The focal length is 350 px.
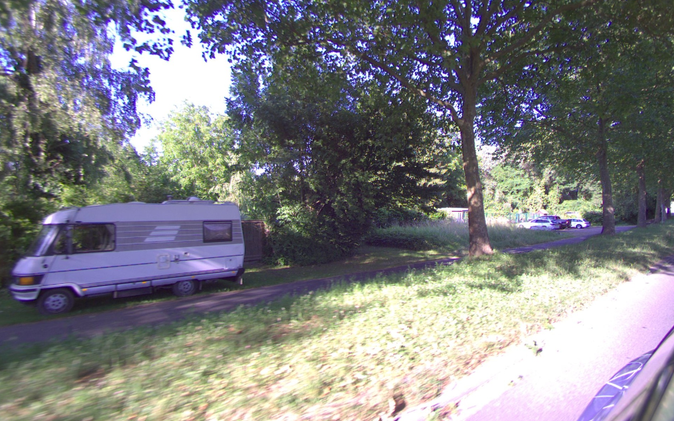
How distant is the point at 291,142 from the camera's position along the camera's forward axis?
722 inches

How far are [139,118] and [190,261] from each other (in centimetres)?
798

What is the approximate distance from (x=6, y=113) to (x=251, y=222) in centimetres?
924

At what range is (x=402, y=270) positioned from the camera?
14273 millimetres

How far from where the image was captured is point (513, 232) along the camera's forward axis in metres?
29.6

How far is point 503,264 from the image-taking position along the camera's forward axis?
8956 millimetres

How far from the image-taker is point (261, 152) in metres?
18.5

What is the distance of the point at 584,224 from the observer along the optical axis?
164ft

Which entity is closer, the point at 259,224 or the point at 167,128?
the point at 259,224

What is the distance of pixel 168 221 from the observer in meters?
9.88

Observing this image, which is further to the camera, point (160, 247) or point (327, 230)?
point (327, 230)

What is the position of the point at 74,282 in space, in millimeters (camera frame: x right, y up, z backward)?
(-6263, -1650, -8381)

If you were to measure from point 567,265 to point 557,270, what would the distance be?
3.76 feet

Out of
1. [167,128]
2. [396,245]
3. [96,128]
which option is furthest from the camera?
[167,128]

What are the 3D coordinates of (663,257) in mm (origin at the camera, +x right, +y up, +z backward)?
(10260, -1411, -11200)

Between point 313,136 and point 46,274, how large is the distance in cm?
1285

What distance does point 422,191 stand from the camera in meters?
18.3

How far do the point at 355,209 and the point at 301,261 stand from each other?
11.5ft

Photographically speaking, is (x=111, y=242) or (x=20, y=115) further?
(x=20, y=115)

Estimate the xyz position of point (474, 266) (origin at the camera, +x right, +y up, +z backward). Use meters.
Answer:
(3.41, -1.35, -8.83)

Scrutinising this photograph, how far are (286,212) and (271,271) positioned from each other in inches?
124

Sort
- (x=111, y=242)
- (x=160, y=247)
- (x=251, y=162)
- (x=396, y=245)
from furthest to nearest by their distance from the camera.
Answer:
1. (x=396, y=245)
2. (x=251, y=162)
3. (x=160, y=247)
4. (x=111, y=242)

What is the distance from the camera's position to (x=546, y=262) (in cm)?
905
